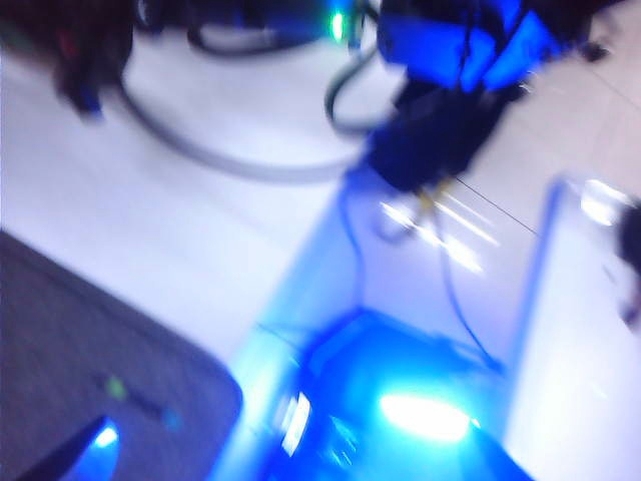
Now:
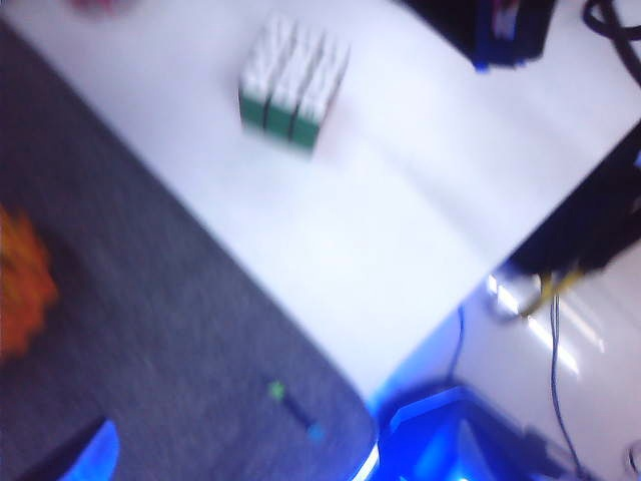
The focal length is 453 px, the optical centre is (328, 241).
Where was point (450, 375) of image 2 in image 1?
[360, 305]
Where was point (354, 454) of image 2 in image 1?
[219, 425]
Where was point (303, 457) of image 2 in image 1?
[162, 446]
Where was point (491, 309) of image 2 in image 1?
[384, 234]
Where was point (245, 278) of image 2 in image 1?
[48, 271]
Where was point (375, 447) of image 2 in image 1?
[242, 410]
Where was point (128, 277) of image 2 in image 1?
out of view
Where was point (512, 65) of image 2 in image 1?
moved
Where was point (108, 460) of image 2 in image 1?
on the gripper
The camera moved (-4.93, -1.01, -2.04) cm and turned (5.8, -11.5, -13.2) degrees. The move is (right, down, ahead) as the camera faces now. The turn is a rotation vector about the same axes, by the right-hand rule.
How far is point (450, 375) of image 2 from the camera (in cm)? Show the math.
Same point in image 1: (360, 305)
Lens distortion: small
With the camera's turn undone = (360, 305) rotated by (-5.8, 11.5, 13.2) degrees = (433, 372)
Shift in x = 433 - 450 = -17 px
Pixels from centre = 433 - 328 = 105 px
Depth = (focal length · move right - pixels from centre · move ahead) / shift = (453 · (-4.93) - 105 · (-2.04)) / (-17) = (-2233.29 - (-214.2)) / (-17) = -2019.09 / (-17) = 118.8 cm
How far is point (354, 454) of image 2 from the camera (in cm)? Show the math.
Same point in image 1: (219, 425)
Lens distortion: small
With the camera's turn undone = (219, 425) rotated by (-5.8, 11.5, 13.2) degrees = (264, 452)
Shift in x = 264 - 354 = -90 px
Pixels from centre = 264 - 328 = -64 px
Depth = (focal length · move right - pixels from centre · move ahead) / shift = (453 · (-4.93) - (-64) · (-2.04)) / (-90) = (-2233.29 - 130.56) / (-90) = -2363.85 / (-90) = 26.3 cm
